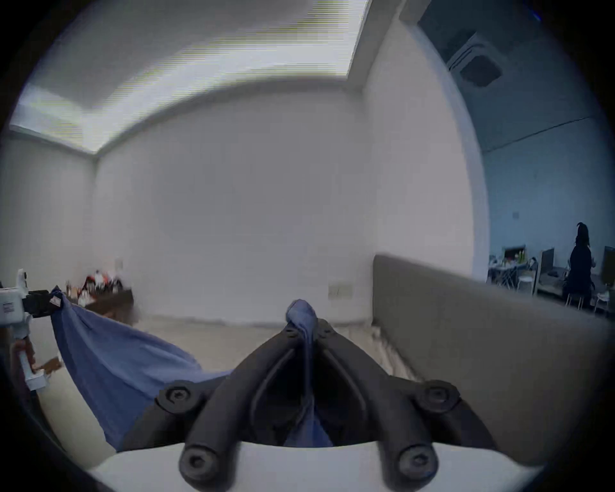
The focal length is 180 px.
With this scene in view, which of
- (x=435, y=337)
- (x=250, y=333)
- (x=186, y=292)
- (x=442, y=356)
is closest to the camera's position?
(x=442, y=356)

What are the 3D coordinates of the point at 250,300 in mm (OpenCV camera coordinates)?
(-427, 413, 1299)

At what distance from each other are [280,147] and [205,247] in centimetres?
94.9

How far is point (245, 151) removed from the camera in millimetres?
1223

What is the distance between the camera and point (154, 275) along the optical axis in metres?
1.260

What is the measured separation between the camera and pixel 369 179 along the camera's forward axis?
1264 mm

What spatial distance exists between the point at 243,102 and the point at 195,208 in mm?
989

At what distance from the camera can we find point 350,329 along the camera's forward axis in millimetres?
1188

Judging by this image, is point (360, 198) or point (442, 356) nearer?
point (442, 356)

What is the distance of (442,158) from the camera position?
543 mm

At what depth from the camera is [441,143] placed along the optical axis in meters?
0.527

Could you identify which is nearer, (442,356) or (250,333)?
(442,356)

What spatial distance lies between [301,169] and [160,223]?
1272 millimetres

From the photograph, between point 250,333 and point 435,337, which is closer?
point 435,337

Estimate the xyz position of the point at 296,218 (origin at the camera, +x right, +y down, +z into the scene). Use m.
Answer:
(-0.079, -0.195, 1.273)

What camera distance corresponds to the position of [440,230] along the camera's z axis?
62.1cm

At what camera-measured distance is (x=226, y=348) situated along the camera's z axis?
958 millimetres

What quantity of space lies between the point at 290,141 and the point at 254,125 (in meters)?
0.337

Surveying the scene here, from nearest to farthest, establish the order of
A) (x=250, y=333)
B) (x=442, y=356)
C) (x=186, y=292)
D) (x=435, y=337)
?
(x=442, y=356)
(x=435, y=337)
(x=250, y=333)
(x=186, y=292)

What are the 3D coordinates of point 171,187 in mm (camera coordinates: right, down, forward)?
(-1150, -501, 1219)

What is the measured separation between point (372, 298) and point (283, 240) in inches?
31.98

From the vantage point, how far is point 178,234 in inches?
49.14

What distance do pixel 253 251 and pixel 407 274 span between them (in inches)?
39.63
